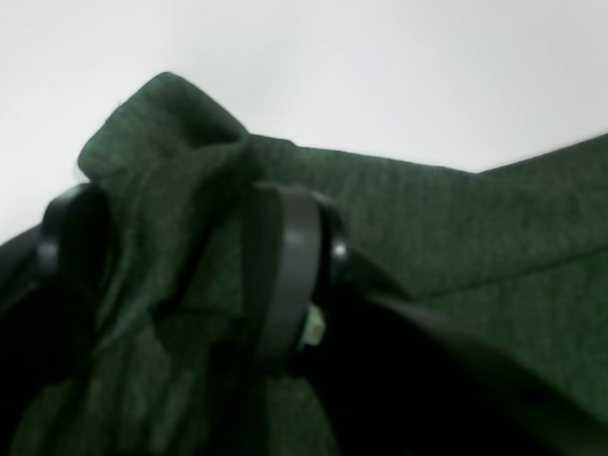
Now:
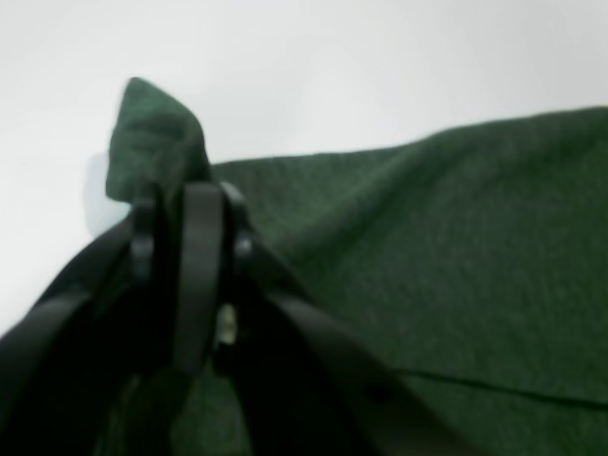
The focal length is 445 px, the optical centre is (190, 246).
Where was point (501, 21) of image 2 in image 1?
out of view
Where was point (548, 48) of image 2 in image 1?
[599, 8]
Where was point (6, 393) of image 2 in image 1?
on the gripper
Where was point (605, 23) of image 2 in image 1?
out of view
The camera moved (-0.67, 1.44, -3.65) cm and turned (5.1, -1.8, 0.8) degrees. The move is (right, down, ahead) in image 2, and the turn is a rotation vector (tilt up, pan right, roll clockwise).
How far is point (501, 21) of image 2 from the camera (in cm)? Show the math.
Match in image 1: out of view, so can't triangulate
Depth by eye ≈ 20.8 cm
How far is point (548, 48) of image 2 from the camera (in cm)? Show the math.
Match in image 1: (599, 8)
Lens distortion: too large to triangulate
Depth by eye ≈ 20.7 cm
